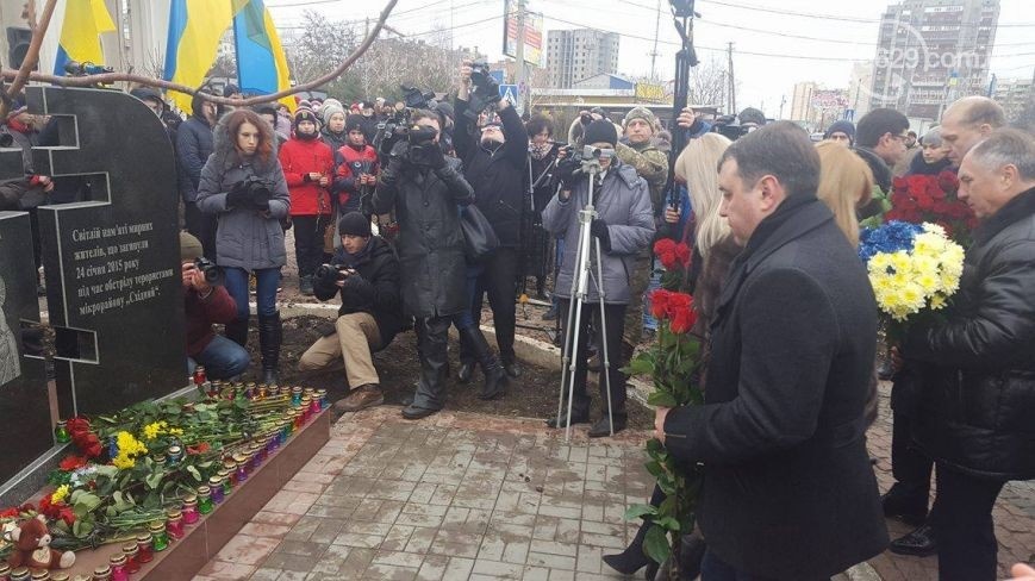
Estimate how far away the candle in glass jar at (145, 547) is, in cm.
305.2
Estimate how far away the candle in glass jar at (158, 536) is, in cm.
313.8
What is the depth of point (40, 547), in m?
2.881
